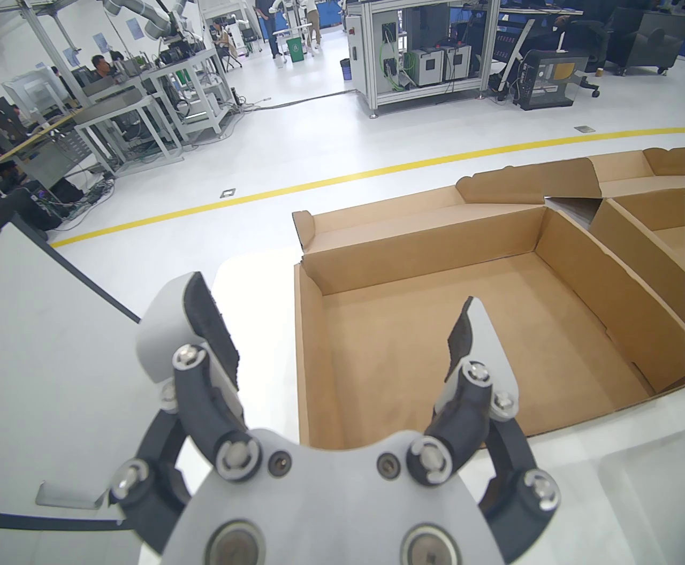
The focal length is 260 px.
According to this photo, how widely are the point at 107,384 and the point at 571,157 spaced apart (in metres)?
2.711

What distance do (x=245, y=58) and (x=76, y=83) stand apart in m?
3.855

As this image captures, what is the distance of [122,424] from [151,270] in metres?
1.526

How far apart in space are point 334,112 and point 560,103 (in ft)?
7.678

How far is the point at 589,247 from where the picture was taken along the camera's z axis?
0.837 ft

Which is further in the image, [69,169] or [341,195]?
[69,169]

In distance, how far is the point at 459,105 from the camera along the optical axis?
2601 millimetres

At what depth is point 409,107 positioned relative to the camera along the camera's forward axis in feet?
8.995

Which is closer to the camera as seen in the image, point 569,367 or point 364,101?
point 569,367

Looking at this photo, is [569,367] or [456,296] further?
[456,296]

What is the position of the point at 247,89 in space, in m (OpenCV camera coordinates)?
(-1.528, -3.485, 4.370)

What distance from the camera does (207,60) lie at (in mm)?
3519

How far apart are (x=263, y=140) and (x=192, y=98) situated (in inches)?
51.12

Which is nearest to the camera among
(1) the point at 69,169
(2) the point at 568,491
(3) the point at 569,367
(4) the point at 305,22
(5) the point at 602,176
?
(2) the point at 568,491

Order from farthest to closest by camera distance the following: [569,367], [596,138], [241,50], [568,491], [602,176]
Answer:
[241,50] > [596,138] > [602,176] > [569,367] > [568,491]

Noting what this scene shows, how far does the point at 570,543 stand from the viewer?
16.0cm

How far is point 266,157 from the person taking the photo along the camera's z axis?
2580 mm

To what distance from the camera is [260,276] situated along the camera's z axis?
408 millimetres

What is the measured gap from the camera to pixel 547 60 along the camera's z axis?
2.022m

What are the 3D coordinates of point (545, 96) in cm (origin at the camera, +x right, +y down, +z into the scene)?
(202.5, -182.2, 226.5)

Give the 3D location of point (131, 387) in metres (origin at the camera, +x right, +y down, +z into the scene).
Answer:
(-0.406, 0.202, 0.493)

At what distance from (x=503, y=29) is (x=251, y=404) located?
3.853 metres

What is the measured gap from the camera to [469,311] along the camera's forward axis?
0.347ft
